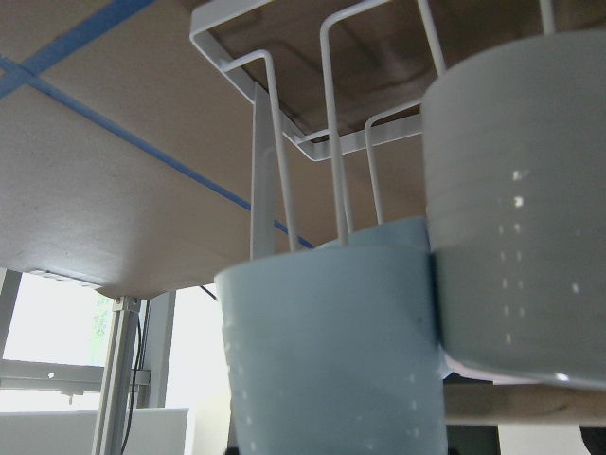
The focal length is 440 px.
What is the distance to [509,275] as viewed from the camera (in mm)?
102

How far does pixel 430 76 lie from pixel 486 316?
0.17 m

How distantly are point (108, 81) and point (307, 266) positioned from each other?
0.21 m

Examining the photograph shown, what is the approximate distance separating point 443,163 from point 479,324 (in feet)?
0.14

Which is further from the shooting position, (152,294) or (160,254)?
(152,294)

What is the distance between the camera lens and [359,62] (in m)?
0.23

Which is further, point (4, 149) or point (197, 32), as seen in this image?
point (4, 149)

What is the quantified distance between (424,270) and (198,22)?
15.5 cm

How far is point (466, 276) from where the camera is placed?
0.363 ft

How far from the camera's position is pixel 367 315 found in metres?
0.10

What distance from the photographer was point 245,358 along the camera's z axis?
0.349ft

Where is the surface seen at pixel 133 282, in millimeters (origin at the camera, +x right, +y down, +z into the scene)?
(-253, 85, 651)

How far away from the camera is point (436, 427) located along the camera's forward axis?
11.0 centimetres

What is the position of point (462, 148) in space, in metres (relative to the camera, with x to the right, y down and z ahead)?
(0.040, -0.020, 0.112)

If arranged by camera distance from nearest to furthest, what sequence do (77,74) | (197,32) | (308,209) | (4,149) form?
(197,32) < (77,74) < (4,149) < (308,209)

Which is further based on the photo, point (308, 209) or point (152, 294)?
point (152, 294)

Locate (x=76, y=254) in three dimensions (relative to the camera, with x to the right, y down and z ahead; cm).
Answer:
(-27.7, 3.5, 53.2)

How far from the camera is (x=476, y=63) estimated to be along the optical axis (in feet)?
0.36

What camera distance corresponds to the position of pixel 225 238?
0.48 m

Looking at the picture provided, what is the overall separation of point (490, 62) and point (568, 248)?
4.8cm

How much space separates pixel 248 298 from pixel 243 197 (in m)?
0.29

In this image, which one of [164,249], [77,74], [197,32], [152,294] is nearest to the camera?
[197,32]

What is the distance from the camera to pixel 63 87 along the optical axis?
251mm
